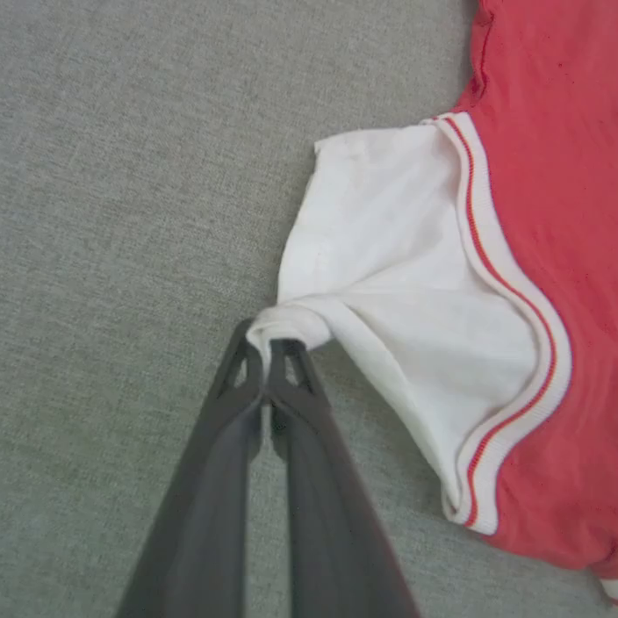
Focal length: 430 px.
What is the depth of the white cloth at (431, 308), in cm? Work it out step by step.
Real size ~ 9.5 cm
Edge pixels: (302, 204), (525, 384)
Size in pixels = sqrt((525 - 302)**2 + (384 - 204)**2) = 287 px
Distance from the camera = focal length * real size / size in pixels = 430 * 9.5 / 287 = 14.2 cm
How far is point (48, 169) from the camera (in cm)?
13.9
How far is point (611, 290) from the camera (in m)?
0.17
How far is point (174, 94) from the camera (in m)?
0.16
